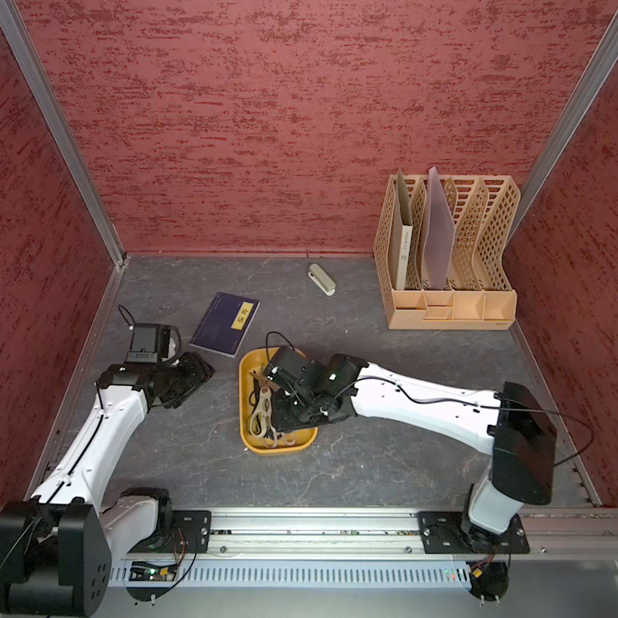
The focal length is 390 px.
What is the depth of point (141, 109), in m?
0.91
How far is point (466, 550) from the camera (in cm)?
73.6
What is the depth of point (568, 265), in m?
0.94
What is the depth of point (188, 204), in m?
1.12
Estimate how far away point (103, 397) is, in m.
0.55
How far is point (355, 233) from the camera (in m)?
1.21
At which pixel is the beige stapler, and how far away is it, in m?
(316, 274), 1.148 m
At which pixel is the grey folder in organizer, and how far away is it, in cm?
(439, 243), 107.6 cm
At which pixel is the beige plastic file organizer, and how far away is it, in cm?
(439, 244), 107.4 cm
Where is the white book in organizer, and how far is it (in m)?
(403, 225), 0.880 m
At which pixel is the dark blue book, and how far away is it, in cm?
(222, 330), 104.6 cm
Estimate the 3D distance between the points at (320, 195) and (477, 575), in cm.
92.2
